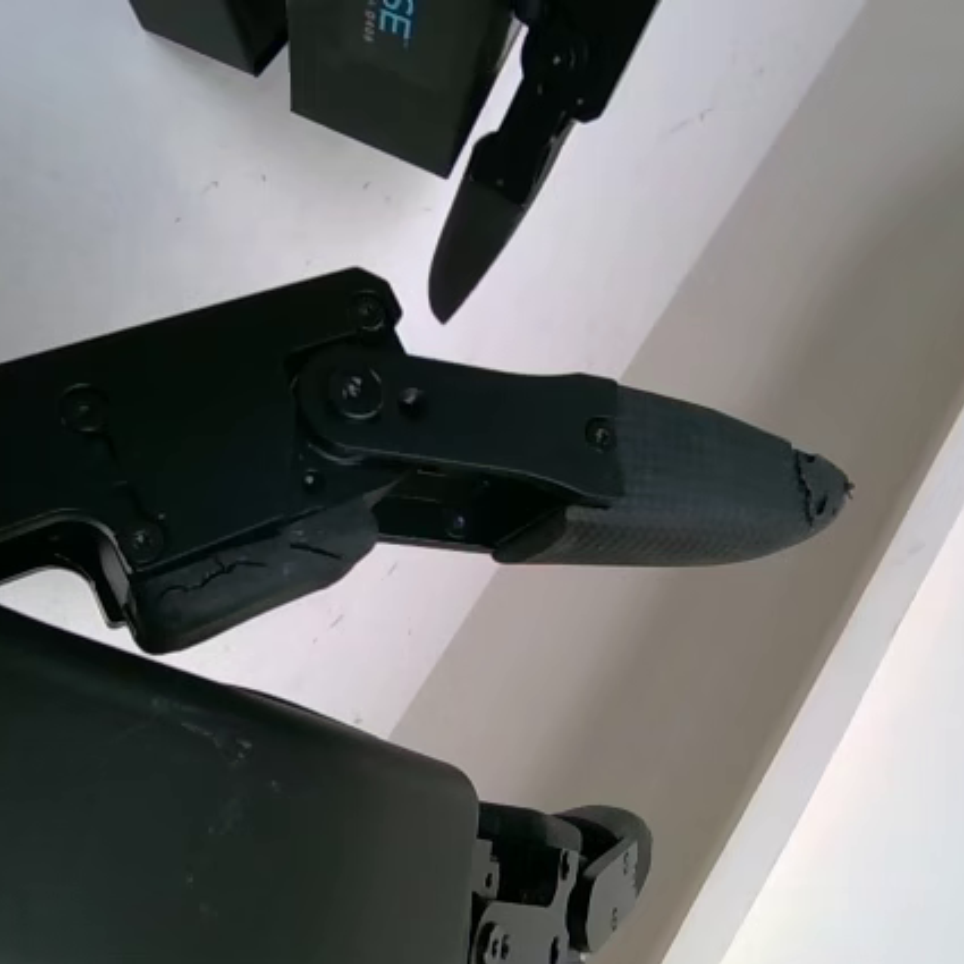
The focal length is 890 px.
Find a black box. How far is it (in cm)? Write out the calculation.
Pixel: (225, 39)
Endpoints: (164, 37), (284, 37)
Span in the image = 284 - 164 = 120 px
Actual span: about 2.8 cm
Depth = focal length * actual span / span in the image = 890 * 2.8 / 120 = 20.8 cm
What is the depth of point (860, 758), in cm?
80.0
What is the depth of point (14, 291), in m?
0.227
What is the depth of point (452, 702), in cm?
78.5
